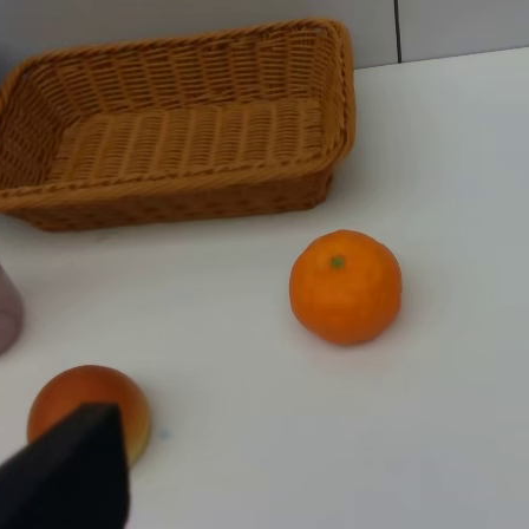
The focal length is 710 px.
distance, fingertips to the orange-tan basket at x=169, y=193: 401 millimeters.
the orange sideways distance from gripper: Left: 2 millimeters.
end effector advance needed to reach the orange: 284 millimeters.
